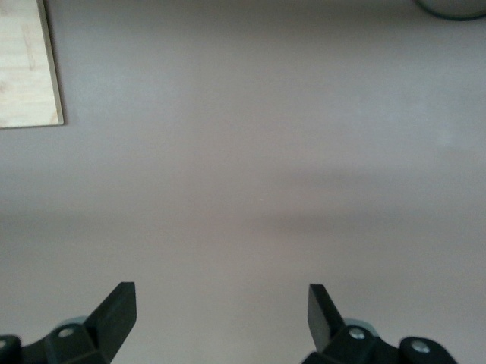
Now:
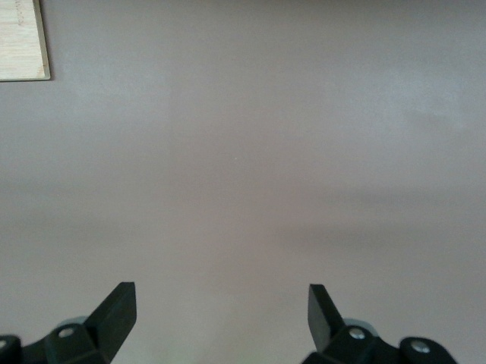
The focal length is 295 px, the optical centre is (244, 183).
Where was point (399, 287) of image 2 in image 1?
[424, 318]
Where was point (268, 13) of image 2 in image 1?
[292, 51]
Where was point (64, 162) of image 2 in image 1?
[79, 209]
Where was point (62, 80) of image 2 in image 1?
[76, 125]
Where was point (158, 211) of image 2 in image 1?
[181, 255]
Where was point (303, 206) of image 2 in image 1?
[329, 243]
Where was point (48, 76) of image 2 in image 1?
[61, 122]
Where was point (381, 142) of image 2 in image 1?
[407, 177]
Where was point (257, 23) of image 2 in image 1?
[281, 61]
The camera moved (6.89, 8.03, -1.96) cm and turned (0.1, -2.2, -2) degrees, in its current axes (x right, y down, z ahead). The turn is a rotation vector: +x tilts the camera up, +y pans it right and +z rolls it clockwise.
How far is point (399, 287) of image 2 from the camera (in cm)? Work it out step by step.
Same point in image 1: (424, 318)
Lens distortion: small
With the camera's turn undone = (424, 318) rotated by (-0.1, 2.2, 2) degrees = (435, 328)
Parallax in y = 328 - 287 = 41 px
Pixels from centre = 328 - 183 = 145 px
Depth = (focal length · move down - pixels from centre · move ahead) / parallax = (295 · 8.03 - 145 · (-1.96)) / 41 = (2368.85 - (-284.2)) / 41 = 2653.05 / 41 = 64.7 cm
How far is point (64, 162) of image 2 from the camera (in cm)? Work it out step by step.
Same point in image 1: (79, 209)
Lens distortion: small
With the camera's turn undone = (79, 209) rotated by (-0.1, 2.2, 2) degrees = (93, 204)
Parallax in y = 204 - 162 = 42 px
Pixels from centre = 204 - 183 = 21 px
Depth = (focal length · move down - pixels from centre · move ahead) / parallax = (295 · 8.03 - 21 · (-1.96)) / 42 = (2368.85 - (-41.16)) / 42 = 2410.01 / 42 = 57.4 cm
